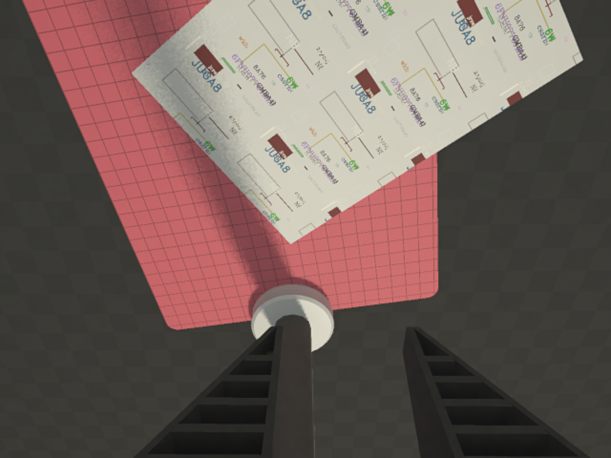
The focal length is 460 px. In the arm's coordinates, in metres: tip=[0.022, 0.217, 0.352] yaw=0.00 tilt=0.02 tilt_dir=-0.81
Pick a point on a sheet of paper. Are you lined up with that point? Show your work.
Sheet of paper: at (347, 89)
Where the gripper would land: (314, 69)
Offset right in the image ≈ 0.027 m
Offset up in the image ≈ -0.015 m
Image right, in the arm's axes = (cos(yaw), sin(yaw)) = (cos(0.00), sin(0.00)) = (1.000, 0.000)
Image up, in the arm's axes = (-sin(yaw), cos(yaw)) = (0.000, 1.000)
Move = offset right × image right + offset up × image up = 0.027 × (1.000, 0.000) + (-0.015) × (0.000, 1.000) = (0.027, -0.015) m
Target = tip + move = (0.022, 0.217) + (0.027, -0.015) = (0.049, 0.202) m
Length of the move = √(0.027² + (-0.015)²) = 0.031 m
Lined up (within 0.02 m)? 0.031 ≥ 0.02, so no
